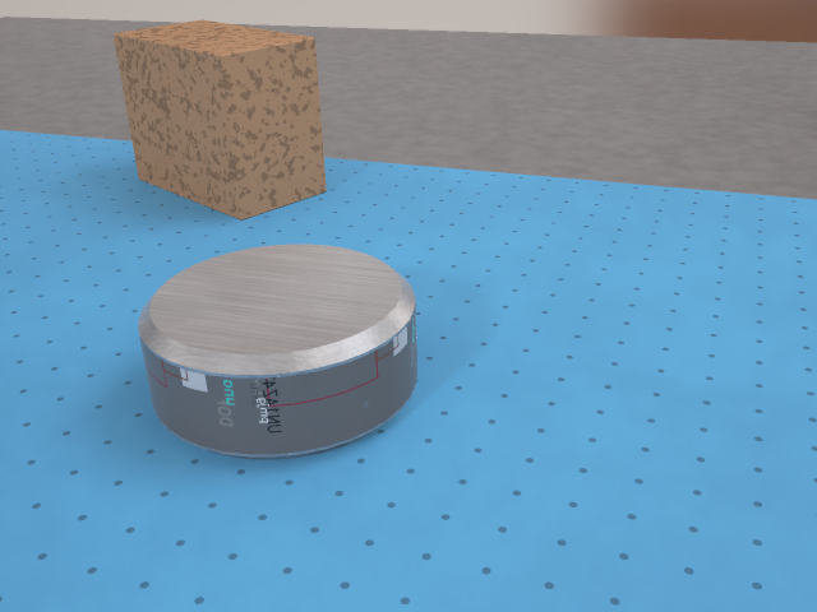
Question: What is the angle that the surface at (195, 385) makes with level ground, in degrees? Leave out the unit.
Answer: 90

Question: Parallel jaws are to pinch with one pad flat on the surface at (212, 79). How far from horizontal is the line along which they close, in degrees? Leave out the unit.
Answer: 0

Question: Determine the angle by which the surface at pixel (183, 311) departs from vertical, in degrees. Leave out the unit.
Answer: 90

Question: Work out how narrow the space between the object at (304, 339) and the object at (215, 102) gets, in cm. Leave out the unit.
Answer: 11.6

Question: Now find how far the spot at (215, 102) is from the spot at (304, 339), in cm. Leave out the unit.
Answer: 20.1

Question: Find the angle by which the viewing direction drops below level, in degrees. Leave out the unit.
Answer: 27

